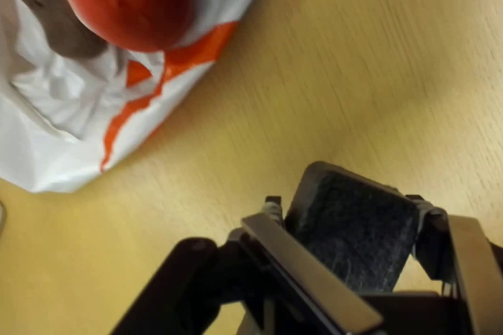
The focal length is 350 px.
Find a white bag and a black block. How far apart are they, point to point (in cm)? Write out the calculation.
White bag: pixel (26, 142), depth ≈ 31.7 cm
Black block: pixel (358, 225), depth ≈ 13.9 cm
Offset across the image ≈ 26.5 cm
Depth offset = 31.7 − 13.9 = 17.8 cm
Distance = √(offset across the image² + depth offset²) = √(26.5² + 17.8²) = 31.9 cm
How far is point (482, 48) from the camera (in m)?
0.235
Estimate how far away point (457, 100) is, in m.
0.246
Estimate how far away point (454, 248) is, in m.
0.113
